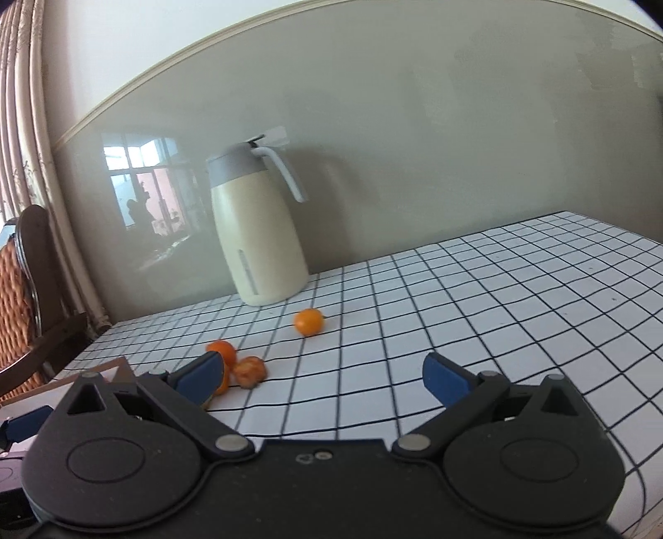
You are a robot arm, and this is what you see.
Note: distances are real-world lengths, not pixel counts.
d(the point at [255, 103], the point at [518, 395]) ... 62.7 centimetres
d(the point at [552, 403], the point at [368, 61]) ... 62.2 centimetres
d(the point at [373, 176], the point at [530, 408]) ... 55.5 centimetres
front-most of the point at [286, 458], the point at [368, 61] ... the point at [286, 458]
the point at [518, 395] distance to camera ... 7.3 centimetres
